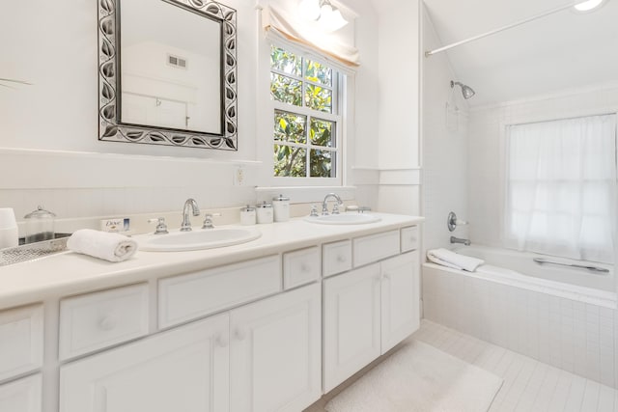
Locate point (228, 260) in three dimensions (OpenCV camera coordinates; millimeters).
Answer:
(-264, 180, 954)

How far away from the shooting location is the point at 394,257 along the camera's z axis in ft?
5.52

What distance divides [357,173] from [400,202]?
429 mm

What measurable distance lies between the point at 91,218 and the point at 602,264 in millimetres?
3376

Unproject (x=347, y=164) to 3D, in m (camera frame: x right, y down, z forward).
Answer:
(0.29, -0.32, 2.23)

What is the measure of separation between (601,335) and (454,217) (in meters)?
1.32

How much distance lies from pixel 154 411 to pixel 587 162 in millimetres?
3190

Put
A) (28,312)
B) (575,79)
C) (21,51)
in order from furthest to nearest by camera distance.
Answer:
(575,79) → (21,51) → (28,312)

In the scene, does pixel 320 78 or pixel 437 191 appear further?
pixel 437 191

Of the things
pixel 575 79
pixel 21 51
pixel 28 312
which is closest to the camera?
pixel 28 312

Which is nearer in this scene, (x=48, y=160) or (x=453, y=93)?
(x=48, y=160)

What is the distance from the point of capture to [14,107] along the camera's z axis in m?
1.04

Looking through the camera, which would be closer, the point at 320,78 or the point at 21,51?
the point at 21,51

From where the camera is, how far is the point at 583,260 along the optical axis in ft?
7.73

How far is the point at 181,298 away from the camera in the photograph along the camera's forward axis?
87 cm

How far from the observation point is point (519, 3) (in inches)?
79.8

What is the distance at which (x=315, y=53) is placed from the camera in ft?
6.33

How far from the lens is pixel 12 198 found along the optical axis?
102 cm

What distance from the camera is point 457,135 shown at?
2.81 m

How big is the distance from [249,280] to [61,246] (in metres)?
0.60

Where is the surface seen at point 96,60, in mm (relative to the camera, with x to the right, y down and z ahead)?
(-860, -589, 1176)

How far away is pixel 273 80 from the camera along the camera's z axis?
6.06ft

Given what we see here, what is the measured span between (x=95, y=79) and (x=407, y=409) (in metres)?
2.02
